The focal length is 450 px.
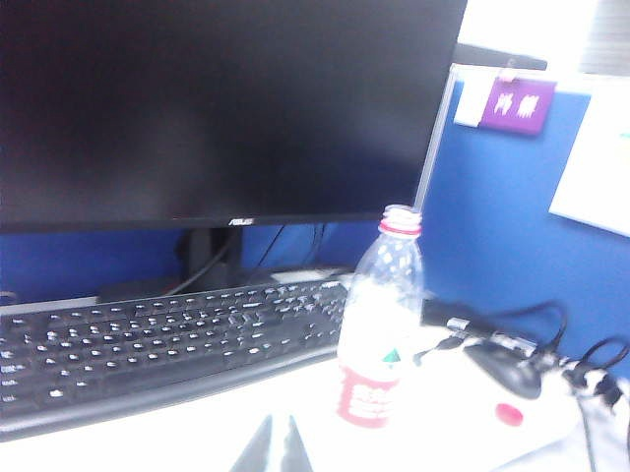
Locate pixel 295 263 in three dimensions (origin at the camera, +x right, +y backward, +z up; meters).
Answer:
(-0.051, -0.817, -0.047)

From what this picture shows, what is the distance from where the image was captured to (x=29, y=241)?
0.54 m

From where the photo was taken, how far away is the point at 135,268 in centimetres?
62.5

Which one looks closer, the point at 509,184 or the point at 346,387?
the point at 346,387

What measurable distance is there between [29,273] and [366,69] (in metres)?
0.49

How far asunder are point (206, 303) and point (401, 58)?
15.70 inches

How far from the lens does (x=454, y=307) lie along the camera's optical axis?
71.5cm

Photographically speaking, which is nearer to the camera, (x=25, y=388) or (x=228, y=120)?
(x=25, y=388)

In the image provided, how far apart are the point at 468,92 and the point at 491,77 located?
0.05 metres

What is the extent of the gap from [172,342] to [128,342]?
0.139ft

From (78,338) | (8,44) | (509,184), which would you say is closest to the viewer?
(8,44)

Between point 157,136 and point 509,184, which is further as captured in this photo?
point 509,184

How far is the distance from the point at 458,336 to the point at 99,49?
54.4 centimetres

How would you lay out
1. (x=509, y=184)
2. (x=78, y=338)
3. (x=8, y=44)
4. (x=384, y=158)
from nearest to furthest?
(x=8, y=44) < (x=78, y=338) < (x=384, y=158) < (x=509, y=184)

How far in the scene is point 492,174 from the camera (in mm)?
827

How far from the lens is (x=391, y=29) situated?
552 mm

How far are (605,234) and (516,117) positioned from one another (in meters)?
0.24

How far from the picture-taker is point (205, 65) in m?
0.44

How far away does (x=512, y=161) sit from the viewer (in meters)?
0.80

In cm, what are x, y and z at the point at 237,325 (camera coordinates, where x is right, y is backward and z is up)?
(-10.0, -52.2, -10.4)

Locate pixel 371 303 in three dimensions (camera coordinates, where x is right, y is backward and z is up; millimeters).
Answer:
(39, -357, -53)

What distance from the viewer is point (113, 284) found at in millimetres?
600

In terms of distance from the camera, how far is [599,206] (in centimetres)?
68.8
